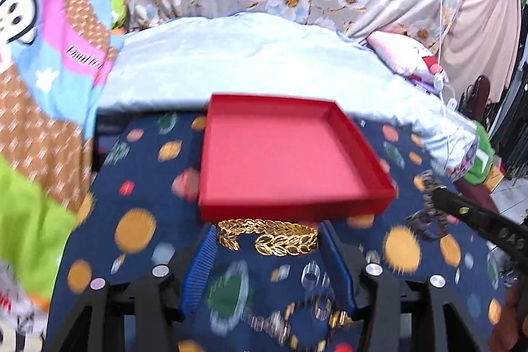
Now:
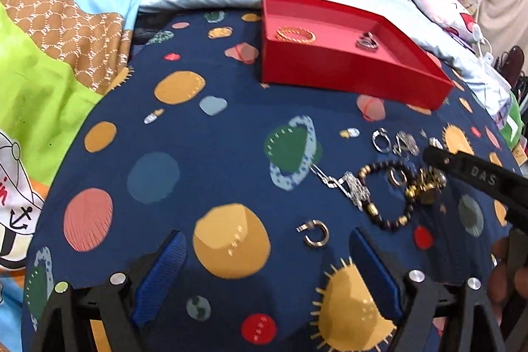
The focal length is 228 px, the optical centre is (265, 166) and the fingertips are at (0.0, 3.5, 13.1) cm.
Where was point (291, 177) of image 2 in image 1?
[227, 320]
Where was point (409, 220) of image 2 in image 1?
[329, 342]
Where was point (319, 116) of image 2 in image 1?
[254, 257]
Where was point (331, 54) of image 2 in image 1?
[261, 206]
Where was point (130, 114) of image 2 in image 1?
[99, 258]
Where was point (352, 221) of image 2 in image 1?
[276, 350]
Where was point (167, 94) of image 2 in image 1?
[124, 240]
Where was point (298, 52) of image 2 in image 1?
[229, 208]
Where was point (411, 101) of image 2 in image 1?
[352, 213]
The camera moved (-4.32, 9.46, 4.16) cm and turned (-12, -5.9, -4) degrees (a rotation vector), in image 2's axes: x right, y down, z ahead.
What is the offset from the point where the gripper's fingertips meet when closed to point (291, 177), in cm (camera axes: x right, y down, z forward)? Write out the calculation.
In image 1: (227, 320)
Lens distortion: too large to triangulate
Estimated depth ≈ 16.2 cm
Right of the camera = (x - centre x) * depth / focal length = (291 - 265) * 16.2 / 228 = 1.8 cm
Down from the camera = (y - centre y) * depth / focal length = (177 - 166) * 16.2 / 228 = 0.8 cm
From the fingertips = (right, down, depth) - fingertips = (1.8, 0.8, 16.2) - (0.0, 3.5, 13.1) = (1.8, -2.7, 3.1) cm
Is that point where the fingertips would close? no
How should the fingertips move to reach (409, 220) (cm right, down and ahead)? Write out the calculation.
In image 1: (329, 342)
Lens distortion: too large to triangulate
Estimated depth ≈ 15.2 cm
Right of the camera ≈ 11.5 cm
Down from the camera ≈ 4.3 cm
From the fingertips = (right, down, depth) - fingertips = (11.5, 4.3, 15.2) - (0.0, 3.5, 13.1) = (11.5, 0.8, 2.1) cm
Is that point where the fingertips would close? no
